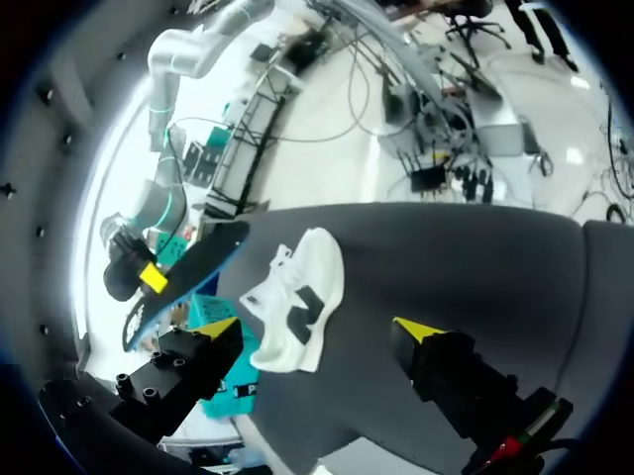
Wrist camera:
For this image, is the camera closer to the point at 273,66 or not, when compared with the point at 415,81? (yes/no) No.
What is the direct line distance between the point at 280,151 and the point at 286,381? Measured point to point, the point at 280,151 and the point at 286,381 are 291 cm apart.
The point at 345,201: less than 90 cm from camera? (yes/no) No.
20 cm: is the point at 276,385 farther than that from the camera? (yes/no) Yes.
